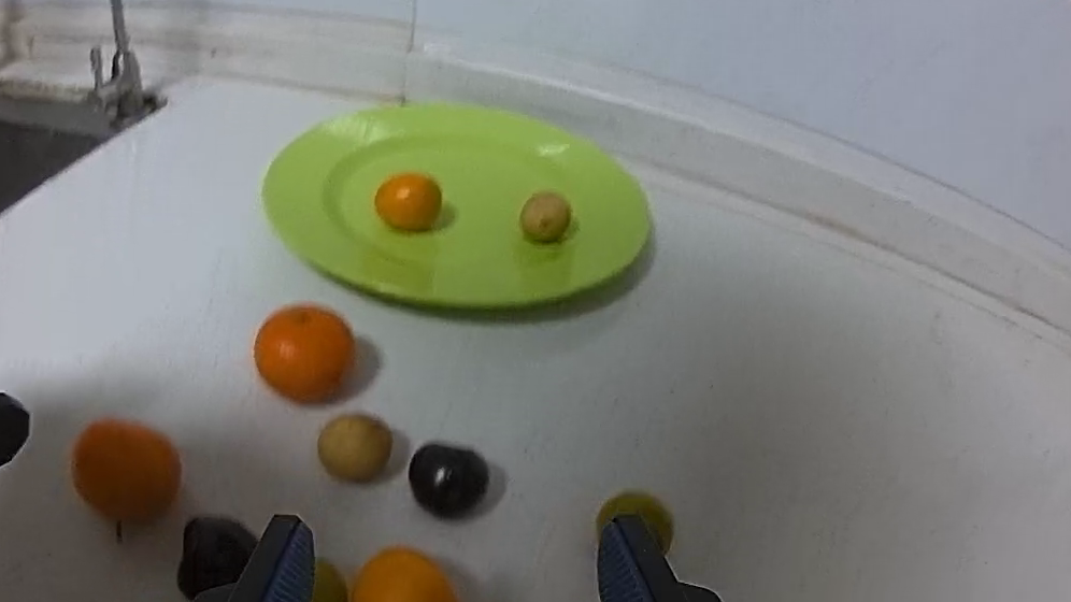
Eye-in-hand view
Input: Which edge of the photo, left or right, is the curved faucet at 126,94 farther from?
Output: right
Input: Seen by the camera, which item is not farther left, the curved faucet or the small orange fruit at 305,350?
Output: the small orange fruit
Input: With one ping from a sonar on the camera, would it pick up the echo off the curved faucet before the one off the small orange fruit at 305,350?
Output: no
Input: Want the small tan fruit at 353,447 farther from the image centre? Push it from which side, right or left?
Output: right
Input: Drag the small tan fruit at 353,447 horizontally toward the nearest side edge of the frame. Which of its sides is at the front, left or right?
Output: left
